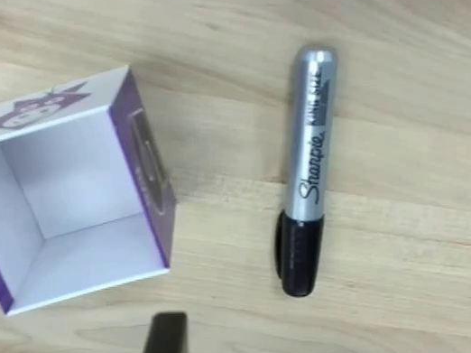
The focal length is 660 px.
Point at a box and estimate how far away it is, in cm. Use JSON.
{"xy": [49, 171], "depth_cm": 36.0}
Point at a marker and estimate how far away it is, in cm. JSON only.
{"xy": [314, 81], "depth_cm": 32.9}
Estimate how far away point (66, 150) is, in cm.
35.5
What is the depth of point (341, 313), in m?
0.417
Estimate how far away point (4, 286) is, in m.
0.311
